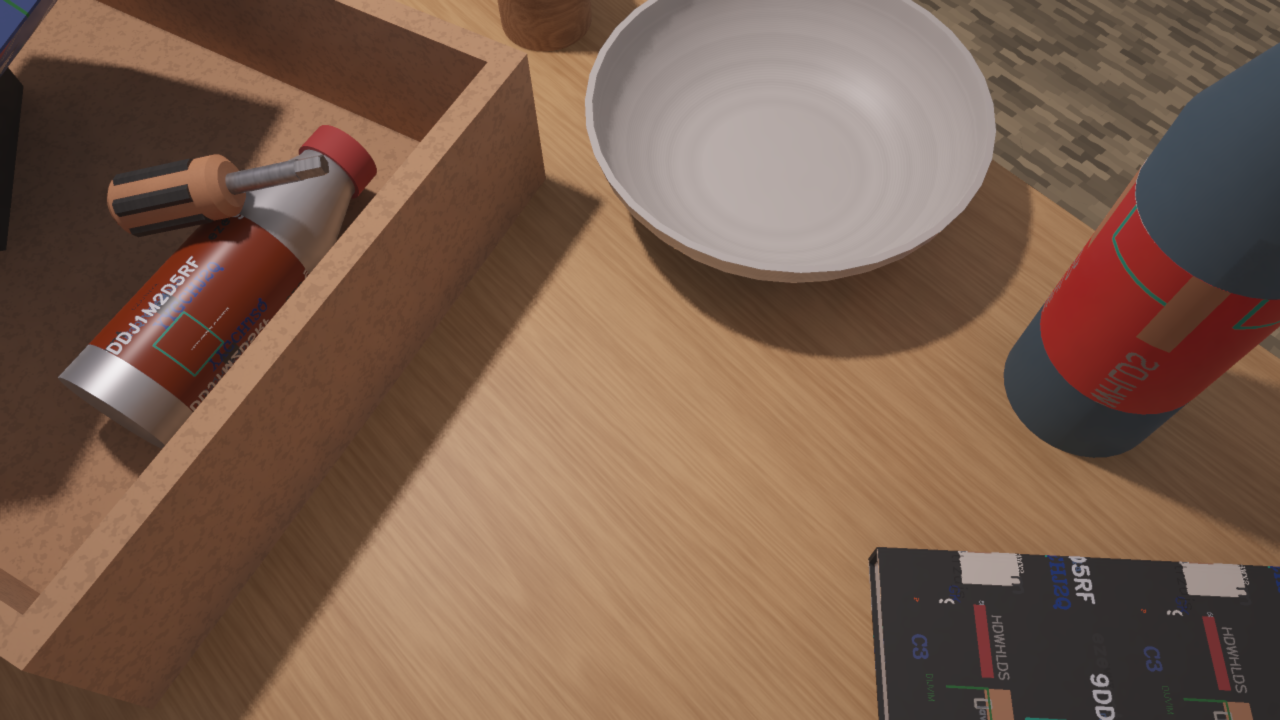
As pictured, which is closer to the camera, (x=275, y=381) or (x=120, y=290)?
(x=275, y=381)

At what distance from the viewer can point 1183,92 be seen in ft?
4.50

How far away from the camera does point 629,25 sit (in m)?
0.41

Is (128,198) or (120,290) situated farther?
(120,290)

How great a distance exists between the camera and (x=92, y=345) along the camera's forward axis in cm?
33.2

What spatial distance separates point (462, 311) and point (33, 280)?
185 millimetres

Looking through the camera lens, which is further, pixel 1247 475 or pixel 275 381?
pixel 1247 475

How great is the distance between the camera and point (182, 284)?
340 millimetres

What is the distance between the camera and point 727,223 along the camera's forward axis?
15.95 inches

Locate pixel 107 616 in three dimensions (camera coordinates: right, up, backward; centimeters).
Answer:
(-15.7, -7.6, -27.3)

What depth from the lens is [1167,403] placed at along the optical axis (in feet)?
1.03

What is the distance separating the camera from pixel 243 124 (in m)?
0.44

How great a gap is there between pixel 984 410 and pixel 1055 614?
0.09m

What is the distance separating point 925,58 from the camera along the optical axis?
0.42 m

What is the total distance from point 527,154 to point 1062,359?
0.23 m

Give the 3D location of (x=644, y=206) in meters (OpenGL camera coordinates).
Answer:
(0.002, 0.065, -0.389)

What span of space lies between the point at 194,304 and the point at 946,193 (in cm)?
29.9

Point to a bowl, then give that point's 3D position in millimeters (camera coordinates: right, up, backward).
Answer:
(790,131), at (70, 106, -430)
